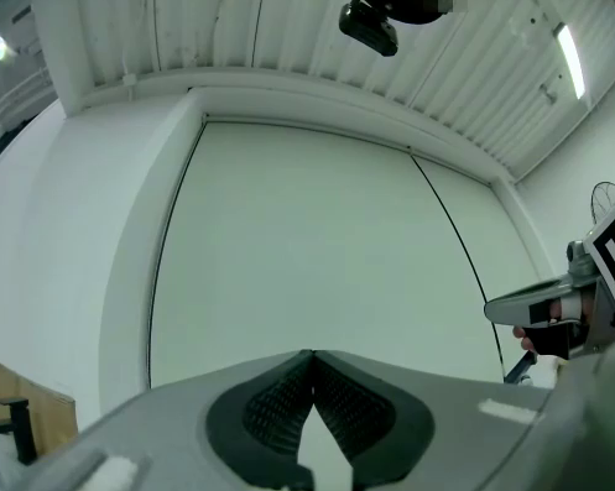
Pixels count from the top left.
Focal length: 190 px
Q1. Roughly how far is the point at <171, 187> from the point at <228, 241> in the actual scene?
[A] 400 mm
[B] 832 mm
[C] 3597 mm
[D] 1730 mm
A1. [A]

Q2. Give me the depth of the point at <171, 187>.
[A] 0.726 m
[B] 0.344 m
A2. [A]

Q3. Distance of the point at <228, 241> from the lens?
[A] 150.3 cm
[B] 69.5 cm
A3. [B]

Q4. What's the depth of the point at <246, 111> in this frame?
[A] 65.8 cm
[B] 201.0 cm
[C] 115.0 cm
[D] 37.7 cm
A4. [C]

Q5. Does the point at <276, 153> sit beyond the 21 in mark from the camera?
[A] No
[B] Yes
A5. [B]

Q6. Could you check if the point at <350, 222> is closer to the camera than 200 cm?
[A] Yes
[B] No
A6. [A]

